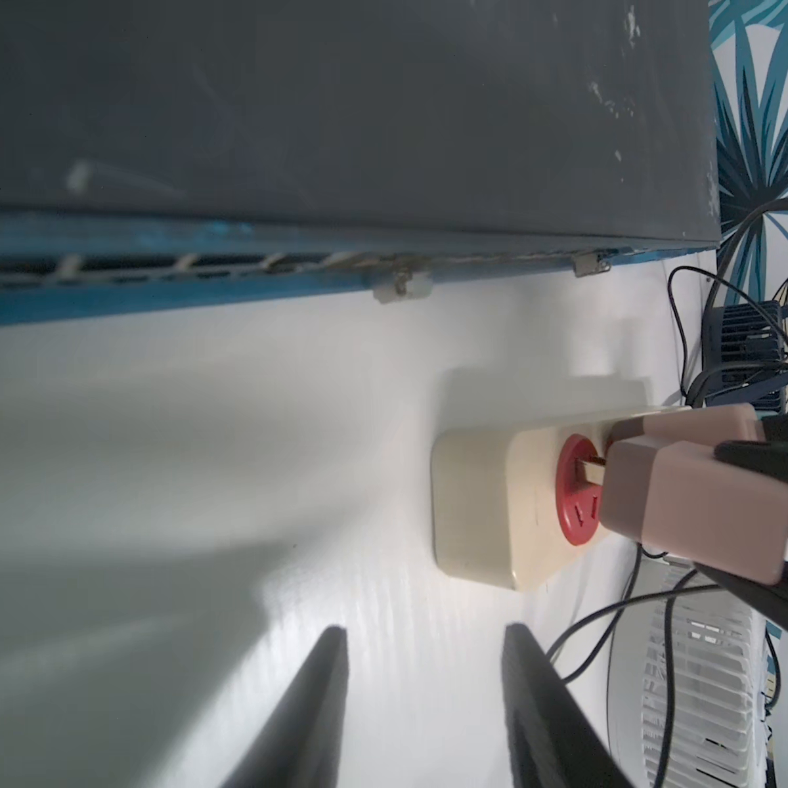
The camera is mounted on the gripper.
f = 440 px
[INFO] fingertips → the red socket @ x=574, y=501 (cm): 7.9
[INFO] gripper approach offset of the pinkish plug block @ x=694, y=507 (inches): 1.2
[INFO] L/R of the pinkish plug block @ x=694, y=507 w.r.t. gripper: right
